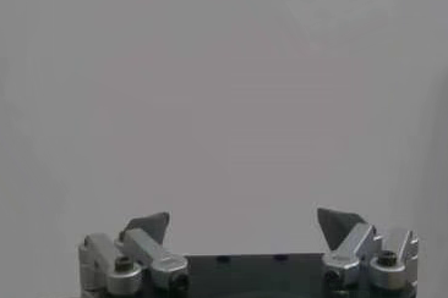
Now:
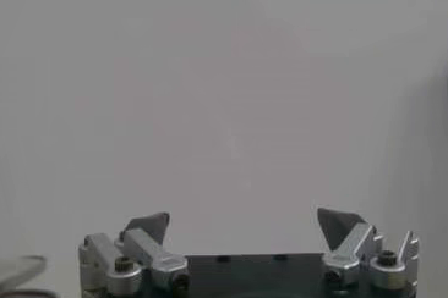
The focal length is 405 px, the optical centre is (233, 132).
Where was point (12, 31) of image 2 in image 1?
[44, 44]
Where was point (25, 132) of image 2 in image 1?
[61, 142]
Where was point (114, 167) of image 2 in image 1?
[148, 172]
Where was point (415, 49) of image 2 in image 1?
[443, 38]
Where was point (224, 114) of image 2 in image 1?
[252, 114]
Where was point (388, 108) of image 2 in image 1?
[417, 100]
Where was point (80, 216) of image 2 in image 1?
[118, 220]
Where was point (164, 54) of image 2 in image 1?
[190, 58]
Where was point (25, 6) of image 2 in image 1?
[54, 20]
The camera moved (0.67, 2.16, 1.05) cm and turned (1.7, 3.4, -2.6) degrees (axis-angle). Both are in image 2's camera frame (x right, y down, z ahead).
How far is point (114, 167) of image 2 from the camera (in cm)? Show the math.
Match in image 1: (148, 172)
Lens distortion: small
Corrected for the turn = (148, 172) rotated by (-1.7, -3.4, 2.6) degrees = (120, 180)
Shift in y = 180 - 167 = 13 px
Pixels from centre = 180 - 132 = 48 px
Depth = (focal length × move down - pixels from centre × move ahead) / shift = (405 × 2.16 - 48 × 1.05) / 13 = (874.8 - 50.4) / 13 = 824.4 / 13 = 63.4 cm
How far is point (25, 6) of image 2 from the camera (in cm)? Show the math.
Match in image 1: (54, 20)
Lens distortion: small
Corrected for the turn = (54, 20) rotated by (-1.7, -3.4, 2.6) degrees = (31, 21)
Shift in y = 21 - 6 = 15 px
Pixels from centre = 21 - 132 = -111 px
Depth = (focal length × move down - pixels from centre × move ahead) / shift = (405 × 2.16 - (-111) × 1.05) / 15 = (874.8 - (-116.55)) / 15 = 991.35 / 15 = 66.1 cm
